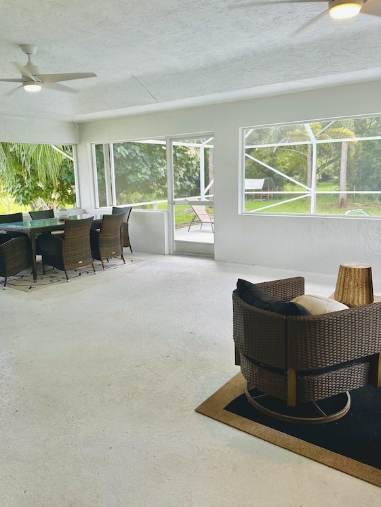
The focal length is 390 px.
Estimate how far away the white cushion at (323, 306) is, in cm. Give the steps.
Endpoints: (292, 302), (349, 307)
Real size ≈ 32.1 cm
Size in pixels = √((349 − 292)² + (307 − 302)²) = 57 px
Depth = focal length × real size ÷ size in pixels = 390 × 32.1 ÷ 57 = 219.6 cm
